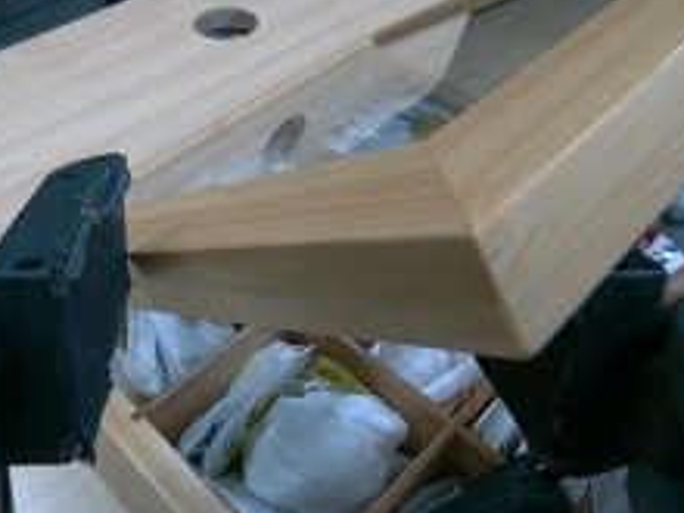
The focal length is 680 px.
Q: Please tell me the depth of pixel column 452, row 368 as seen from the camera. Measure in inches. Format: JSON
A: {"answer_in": 9.7}
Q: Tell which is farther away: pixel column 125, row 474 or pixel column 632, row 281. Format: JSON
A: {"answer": "pixel column 125, row 474"}
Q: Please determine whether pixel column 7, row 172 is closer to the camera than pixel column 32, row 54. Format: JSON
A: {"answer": true}
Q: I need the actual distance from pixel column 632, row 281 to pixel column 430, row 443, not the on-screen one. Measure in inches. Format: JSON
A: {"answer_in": 5.9}
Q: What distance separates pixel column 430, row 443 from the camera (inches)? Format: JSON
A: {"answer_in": 8.7}
